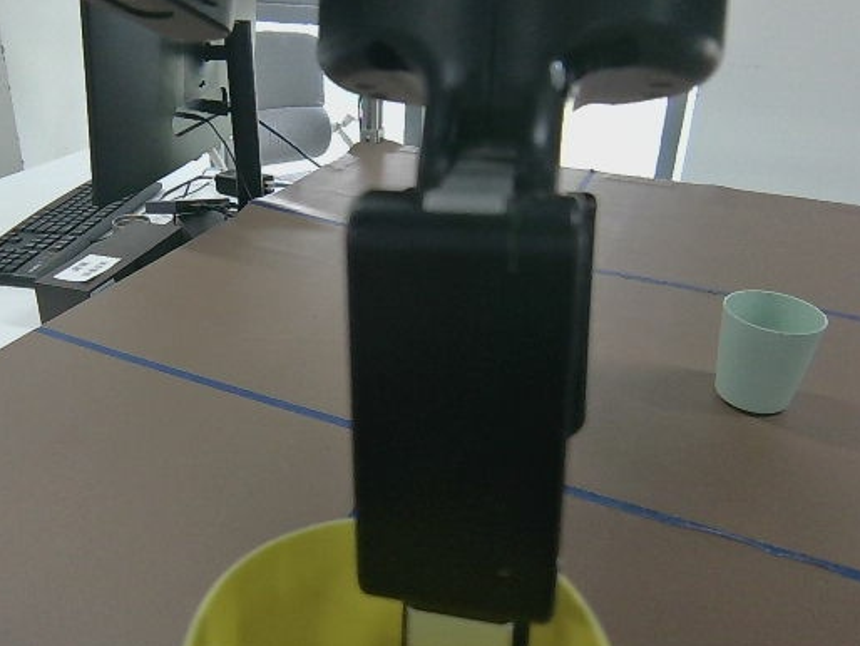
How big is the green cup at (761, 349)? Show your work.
Actual size ≈ 10.6 cm
Endpoints: (739, 408), (783, 292)
Size in pixels = √((783 - 739)² + (408 - 292)²) = 124 px
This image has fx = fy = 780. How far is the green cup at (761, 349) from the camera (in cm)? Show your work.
Distance = focal length · actual size / size in pixels = 780 · 10.6 / 124 = 66.7 cm
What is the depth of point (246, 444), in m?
0.608
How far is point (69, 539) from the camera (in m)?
0.515
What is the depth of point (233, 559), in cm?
50.0
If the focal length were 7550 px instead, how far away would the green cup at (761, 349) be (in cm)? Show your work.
Distance = focal length · actual size / size in pixels = 7550 · 10.6 / 124 = 645.4 cm
